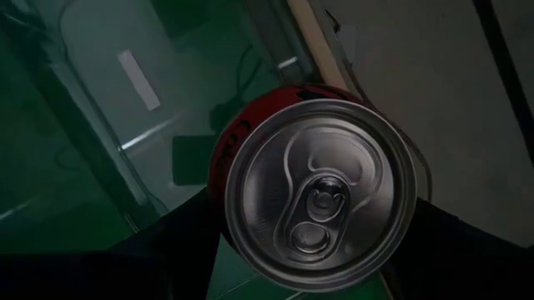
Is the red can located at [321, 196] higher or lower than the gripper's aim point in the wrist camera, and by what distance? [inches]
0.7 up
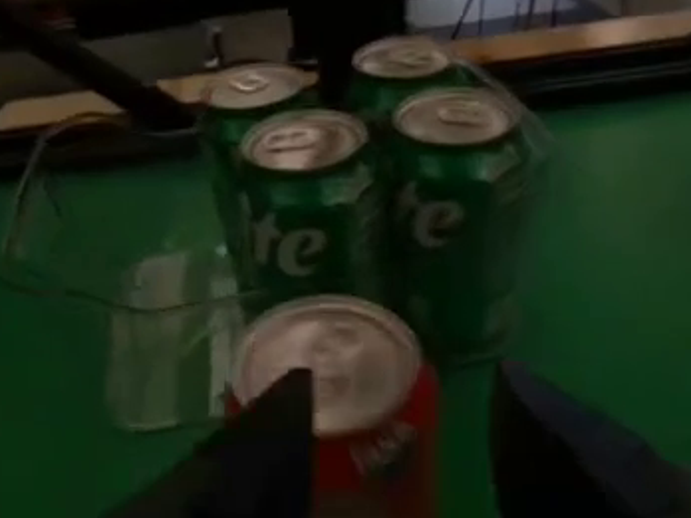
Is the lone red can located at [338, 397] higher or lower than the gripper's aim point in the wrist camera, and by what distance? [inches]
1.4 down
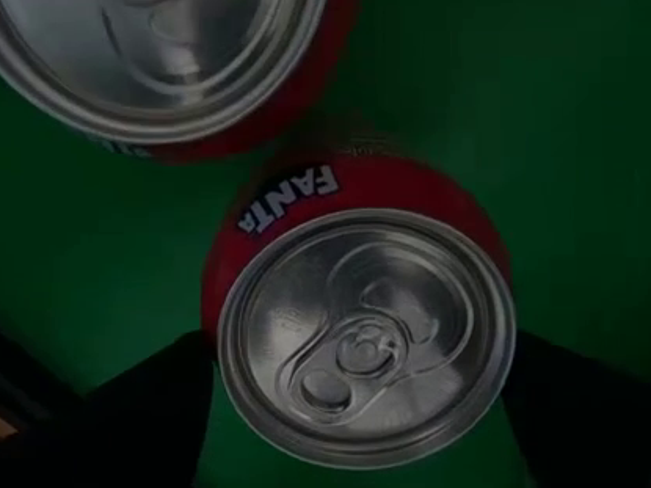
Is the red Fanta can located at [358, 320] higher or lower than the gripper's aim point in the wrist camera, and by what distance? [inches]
0.6 up
